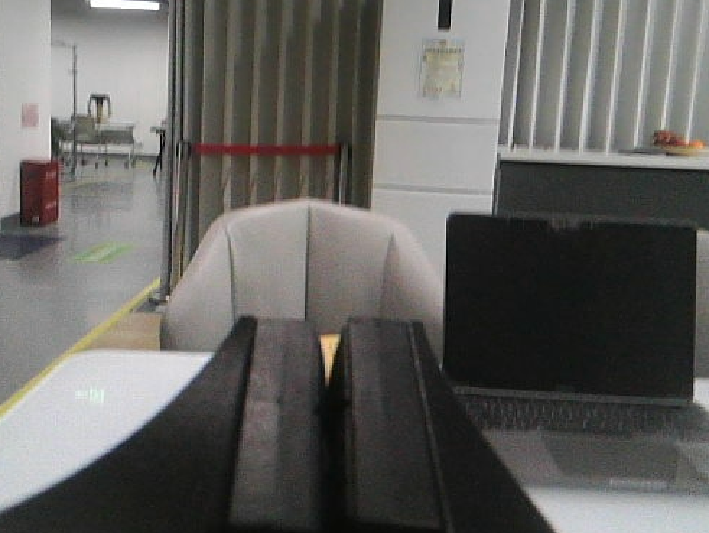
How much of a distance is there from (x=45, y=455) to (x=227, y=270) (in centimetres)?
55.7

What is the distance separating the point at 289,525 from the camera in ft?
0.24

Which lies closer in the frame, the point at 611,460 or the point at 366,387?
the point at 366,387

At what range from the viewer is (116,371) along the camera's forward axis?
0.87 metres

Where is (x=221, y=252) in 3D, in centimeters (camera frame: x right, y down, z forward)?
(-22.3, -2.4, 118.5)

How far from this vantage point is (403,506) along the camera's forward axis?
7.5 cm

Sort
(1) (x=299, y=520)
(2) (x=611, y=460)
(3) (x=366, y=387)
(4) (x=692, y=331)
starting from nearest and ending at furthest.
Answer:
(1) (x=299, y=520) < (3) (x=366, y=387) < (2) (x=611, y=460) < (4) (x=692, y=331)

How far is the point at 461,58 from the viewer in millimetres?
3275

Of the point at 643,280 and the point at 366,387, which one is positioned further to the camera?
the point at 643,280

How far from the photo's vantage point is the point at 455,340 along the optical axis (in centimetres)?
87.0

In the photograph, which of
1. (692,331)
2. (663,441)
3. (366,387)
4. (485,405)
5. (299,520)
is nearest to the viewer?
(299,520)

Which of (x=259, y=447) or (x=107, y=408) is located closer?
(x=259, y=447)

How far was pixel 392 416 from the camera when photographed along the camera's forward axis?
0.09m

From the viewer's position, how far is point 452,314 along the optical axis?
86.9 cm

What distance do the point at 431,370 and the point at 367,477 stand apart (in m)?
0.03

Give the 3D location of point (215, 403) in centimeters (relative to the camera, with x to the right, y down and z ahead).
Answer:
(-1.7, 1.7, 9.0)

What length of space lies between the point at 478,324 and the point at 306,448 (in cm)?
80.2

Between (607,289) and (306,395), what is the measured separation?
0.83 metres

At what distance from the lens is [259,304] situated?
3.968 ft

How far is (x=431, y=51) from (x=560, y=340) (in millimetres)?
2642

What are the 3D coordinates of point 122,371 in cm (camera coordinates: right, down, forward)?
(-28.5, 12.8, 87.5)

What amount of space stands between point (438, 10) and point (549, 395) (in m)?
2.72

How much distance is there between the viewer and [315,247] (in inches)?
49.45
